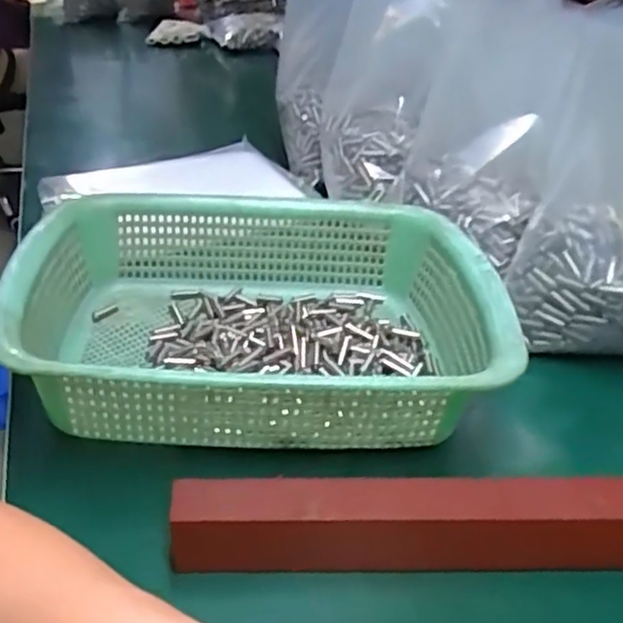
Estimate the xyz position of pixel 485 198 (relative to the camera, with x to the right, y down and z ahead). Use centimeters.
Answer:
(13.5, -8.9, 54.6)

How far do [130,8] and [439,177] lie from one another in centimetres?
119.0

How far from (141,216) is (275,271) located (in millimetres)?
113

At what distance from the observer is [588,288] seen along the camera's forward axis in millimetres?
462

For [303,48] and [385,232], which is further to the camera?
[303,48]

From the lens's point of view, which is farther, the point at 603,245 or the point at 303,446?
the point at 603,245

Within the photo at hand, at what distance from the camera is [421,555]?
1.093 feet

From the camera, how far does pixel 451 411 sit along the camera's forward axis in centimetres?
40.1

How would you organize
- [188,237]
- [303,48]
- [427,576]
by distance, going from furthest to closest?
[303,48] > [188,237] > [427,576]

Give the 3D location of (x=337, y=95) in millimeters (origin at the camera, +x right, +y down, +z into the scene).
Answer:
(25, -219, 693)

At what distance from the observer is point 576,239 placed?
1.548 ft

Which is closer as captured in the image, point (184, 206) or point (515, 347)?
point (515, 347)

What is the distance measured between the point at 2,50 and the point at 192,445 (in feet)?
6.281

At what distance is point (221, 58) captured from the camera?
4.372ft

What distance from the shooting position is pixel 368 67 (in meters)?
0.647

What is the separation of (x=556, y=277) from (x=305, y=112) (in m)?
0.381

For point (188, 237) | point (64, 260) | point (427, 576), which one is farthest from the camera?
point (188, 237)

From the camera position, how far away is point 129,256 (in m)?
0.514

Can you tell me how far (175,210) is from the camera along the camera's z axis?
50.5cm

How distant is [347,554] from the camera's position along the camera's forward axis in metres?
0.327

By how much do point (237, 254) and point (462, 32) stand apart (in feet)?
0.860

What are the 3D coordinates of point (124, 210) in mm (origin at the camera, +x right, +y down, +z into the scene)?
(-141, -76, 500)

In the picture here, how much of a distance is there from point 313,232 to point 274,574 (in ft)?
0.897
